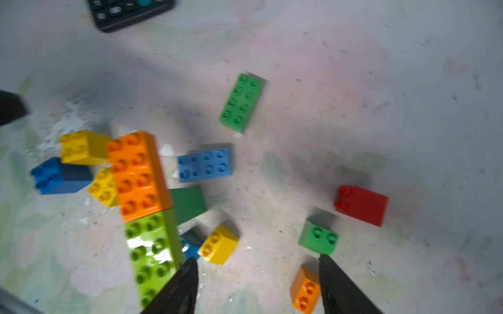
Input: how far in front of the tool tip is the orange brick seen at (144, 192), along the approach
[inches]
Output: 2.0 in
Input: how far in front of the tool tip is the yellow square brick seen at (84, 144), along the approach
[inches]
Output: 5.2 in
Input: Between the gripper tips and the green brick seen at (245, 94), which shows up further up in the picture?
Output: the green brick seen at (245, 94)
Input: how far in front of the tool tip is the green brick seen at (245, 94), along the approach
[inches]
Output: 6.8 in
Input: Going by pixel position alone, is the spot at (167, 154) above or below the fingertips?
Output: above
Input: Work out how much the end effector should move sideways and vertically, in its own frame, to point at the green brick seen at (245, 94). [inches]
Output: left 0.5 in / up 2.4 in
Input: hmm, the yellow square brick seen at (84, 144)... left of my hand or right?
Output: left
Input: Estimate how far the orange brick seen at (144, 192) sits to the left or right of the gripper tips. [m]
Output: left 0.086 m
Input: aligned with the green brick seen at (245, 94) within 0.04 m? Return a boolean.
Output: false
